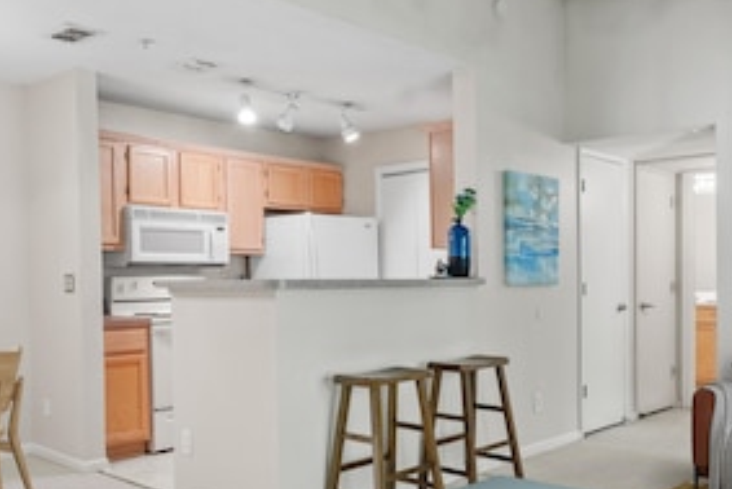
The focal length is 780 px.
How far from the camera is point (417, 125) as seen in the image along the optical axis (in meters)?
6.53

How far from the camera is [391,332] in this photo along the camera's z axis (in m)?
4.09

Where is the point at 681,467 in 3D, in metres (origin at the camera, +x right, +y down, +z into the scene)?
(1.89, 1.33, 4.40)

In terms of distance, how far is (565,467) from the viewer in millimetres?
4525

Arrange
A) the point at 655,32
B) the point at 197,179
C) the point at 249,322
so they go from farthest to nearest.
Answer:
the point at 197,179 → the point at 655,32 → the point at 249,322

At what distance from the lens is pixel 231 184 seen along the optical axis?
6.33 meters

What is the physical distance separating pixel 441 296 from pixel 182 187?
2531 mm

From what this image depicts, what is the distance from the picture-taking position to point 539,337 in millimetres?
4926

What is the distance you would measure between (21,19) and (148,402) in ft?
8.36

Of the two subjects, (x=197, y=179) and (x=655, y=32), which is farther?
(x=197, y=179)

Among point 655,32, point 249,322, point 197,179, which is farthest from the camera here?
point 197,179

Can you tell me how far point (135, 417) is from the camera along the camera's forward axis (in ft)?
17.5

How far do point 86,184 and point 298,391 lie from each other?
88.2 inches

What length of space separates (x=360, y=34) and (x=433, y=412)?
1928 mm

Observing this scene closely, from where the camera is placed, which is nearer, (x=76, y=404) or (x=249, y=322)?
(x=249, y=322)

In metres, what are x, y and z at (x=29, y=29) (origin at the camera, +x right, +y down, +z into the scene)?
(-1.66, -1.08, 4.23)

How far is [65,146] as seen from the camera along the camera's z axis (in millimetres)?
5157

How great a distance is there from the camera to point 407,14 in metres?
4.14

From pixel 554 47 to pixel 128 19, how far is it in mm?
2723

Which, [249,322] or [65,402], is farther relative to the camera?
[65,402]

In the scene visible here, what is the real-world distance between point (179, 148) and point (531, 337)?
117 inches

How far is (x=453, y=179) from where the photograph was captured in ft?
16.0

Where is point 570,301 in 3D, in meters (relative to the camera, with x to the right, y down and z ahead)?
(1.41, 0.39, 5.17)
